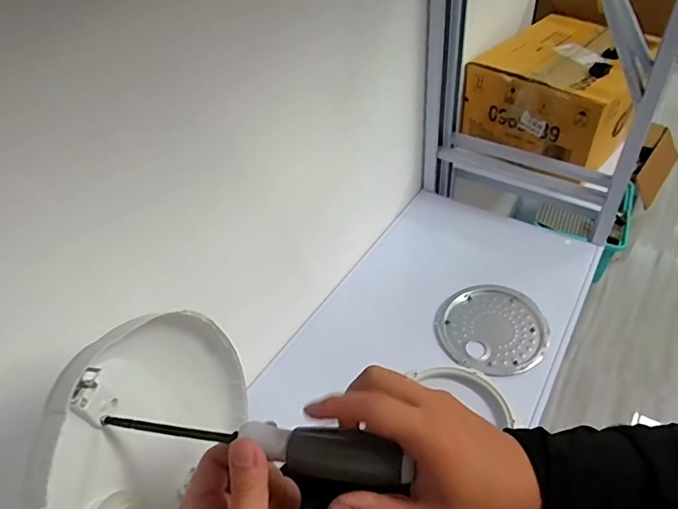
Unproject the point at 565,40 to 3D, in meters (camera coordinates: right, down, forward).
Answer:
(0.594, -0.558, 1.226)

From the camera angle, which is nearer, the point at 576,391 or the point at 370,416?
the point at 370,416

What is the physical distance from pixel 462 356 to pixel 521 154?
0.49 metres

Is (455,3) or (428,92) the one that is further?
(428,92)

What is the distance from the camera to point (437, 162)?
3.549 ft

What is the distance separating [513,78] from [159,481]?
1005mm

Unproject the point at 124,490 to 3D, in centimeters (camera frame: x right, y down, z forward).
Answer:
(-14.7, 16.6, 37.2)

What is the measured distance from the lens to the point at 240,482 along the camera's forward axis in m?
0.31

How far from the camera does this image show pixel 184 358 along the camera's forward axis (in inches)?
17.77

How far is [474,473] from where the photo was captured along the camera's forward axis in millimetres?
285

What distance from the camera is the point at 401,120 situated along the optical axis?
95.6 cm

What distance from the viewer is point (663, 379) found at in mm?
1724

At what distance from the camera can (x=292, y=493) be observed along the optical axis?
361mm

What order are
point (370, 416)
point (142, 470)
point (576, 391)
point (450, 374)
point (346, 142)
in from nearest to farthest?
point (370, 416), point (142, 470), point (450, 374), point (346, 142), point (576, 391)

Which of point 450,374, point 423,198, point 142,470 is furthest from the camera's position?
point 423,198

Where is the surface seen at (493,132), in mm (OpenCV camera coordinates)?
(366, -285, 1122)

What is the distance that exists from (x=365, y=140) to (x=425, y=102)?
0.19 meters

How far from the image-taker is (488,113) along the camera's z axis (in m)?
1.14

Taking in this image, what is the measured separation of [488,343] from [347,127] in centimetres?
43.1

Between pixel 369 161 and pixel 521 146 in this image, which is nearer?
pixel 369 161

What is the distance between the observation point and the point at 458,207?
109.7 cm

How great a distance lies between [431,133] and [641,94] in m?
0.41

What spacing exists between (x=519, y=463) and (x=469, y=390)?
1.378 feet
